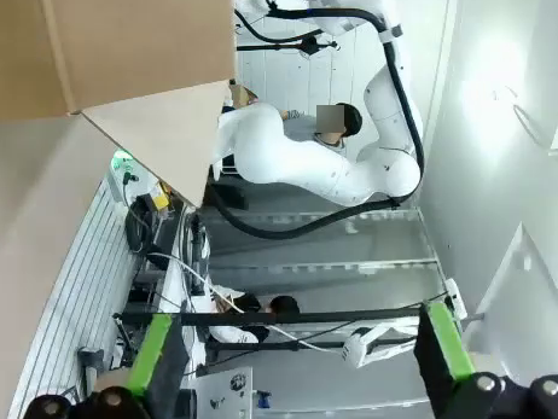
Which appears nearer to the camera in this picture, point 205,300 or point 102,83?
point 102,83

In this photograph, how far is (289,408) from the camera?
2559 mm

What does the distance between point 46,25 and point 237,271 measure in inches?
132.95

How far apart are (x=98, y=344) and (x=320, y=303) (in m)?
2.72

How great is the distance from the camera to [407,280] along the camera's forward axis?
3605mm

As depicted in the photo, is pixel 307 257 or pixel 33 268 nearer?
pixel 33 268

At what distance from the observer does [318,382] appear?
8.905ft

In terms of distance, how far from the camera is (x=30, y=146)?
378mm

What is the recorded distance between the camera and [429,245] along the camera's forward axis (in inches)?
153.29

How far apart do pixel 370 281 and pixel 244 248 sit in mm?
1082

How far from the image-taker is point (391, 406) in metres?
2.60

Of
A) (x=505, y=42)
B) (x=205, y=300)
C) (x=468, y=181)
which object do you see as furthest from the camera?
(x=468, y=181)

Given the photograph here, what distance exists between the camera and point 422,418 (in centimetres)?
256.8

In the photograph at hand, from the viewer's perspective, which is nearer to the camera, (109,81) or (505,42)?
(109,81)

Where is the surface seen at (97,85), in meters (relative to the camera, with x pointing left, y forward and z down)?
(0.123, 0.271, -0.083)

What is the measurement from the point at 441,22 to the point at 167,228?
3.08 meters

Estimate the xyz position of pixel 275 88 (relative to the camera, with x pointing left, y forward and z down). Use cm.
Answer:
(2.3, 360.7, -101.9)

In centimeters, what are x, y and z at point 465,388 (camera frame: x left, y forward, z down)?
(-4.4, 9.1, 4.2)

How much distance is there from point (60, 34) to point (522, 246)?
2920 millimetres

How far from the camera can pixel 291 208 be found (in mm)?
3493

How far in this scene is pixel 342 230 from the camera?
3.83 metres

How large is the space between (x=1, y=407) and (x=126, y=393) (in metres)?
0.31

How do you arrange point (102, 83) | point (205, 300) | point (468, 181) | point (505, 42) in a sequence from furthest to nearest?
point (468, 181)
point (505, 42)
point (205, 300)
point (102, 83)
